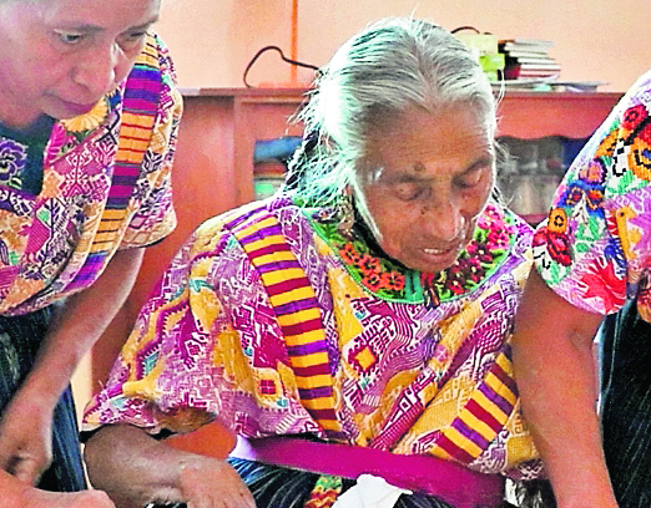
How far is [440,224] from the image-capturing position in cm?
165

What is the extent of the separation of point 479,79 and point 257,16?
2.37 metres

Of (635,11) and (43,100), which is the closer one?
(43,100)

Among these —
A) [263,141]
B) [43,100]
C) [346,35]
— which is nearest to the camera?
[43,100]

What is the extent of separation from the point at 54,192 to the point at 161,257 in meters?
1.87

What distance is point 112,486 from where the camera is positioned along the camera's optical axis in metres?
1.66

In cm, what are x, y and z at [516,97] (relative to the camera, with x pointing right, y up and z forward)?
(52, 43, 374)

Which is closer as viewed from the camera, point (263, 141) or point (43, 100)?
point (43, 100)

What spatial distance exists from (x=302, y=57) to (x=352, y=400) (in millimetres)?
2532

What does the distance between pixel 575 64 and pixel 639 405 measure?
2965 mm

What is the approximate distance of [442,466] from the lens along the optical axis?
169 centimetres

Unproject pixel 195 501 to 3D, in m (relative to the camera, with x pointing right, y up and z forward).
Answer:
(-0.15, -0.28, 1.56)

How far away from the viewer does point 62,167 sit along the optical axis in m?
1.56

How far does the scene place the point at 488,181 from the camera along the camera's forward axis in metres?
1.71

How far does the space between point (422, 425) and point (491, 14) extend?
2861 mm

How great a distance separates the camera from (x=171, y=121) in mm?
1697

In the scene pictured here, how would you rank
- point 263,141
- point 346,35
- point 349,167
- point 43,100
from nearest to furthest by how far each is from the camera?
point 43,100 → point 349,167 → point 263,141 → point 346,35

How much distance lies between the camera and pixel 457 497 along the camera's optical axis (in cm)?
169

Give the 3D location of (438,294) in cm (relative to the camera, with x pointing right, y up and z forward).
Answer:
(14, -5, 173)

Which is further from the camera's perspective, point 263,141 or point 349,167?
point 263,141

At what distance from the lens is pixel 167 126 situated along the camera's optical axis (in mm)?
1689

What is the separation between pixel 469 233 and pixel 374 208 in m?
0.13

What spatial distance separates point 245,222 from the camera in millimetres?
1750
